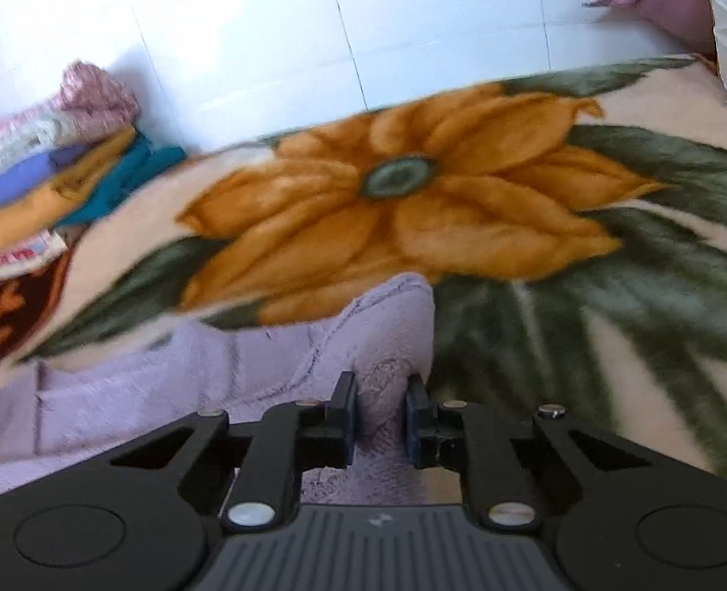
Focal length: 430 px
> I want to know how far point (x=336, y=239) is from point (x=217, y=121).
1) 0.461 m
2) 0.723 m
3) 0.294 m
1
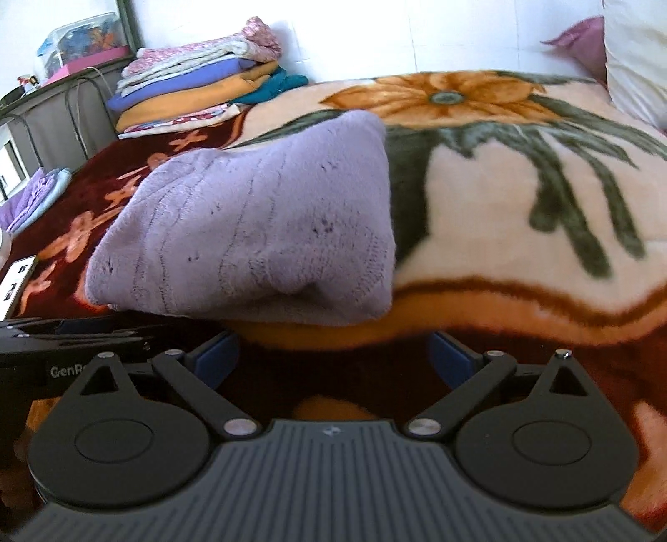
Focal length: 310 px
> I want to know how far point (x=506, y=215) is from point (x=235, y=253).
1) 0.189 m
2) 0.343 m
1
